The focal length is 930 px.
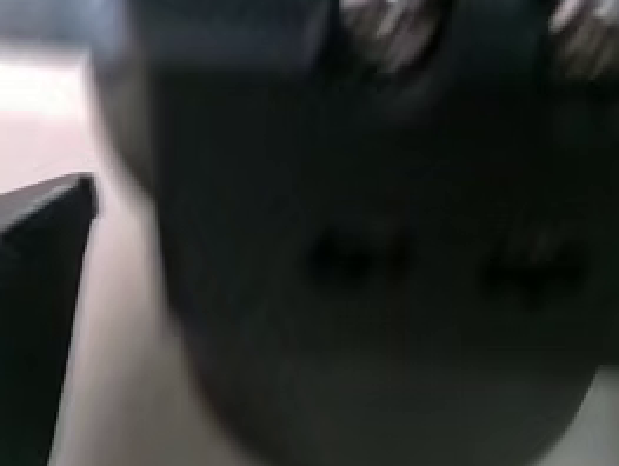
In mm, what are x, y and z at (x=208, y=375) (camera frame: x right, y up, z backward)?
(-9, -12, -81)

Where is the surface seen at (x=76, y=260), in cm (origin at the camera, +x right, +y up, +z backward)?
(-2.2, -0.2, -8.8)

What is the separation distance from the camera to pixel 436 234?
0.058m

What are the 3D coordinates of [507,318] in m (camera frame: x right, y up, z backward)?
(0.014, -0.006, -0.064)

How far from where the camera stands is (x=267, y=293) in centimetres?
6.3

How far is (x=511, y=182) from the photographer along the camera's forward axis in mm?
55

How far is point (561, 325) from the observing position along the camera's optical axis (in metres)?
0.064

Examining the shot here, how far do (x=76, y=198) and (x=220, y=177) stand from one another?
3.5 centimetres

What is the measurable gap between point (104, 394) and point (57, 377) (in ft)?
0.063

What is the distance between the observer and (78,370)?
0.103 metres

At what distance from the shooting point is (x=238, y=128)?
53 millimetres

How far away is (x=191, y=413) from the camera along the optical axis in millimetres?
101

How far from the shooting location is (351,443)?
0.081 metres

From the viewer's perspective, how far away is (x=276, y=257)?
61 millimetres
